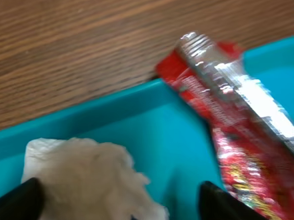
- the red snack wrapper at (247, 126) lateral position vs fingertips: 6 cm right
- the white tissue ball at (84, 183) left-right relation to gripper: Left
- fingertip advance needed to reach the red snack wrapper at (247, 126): 2 cm
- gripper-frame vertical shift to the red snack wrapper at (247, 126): 2 cm up
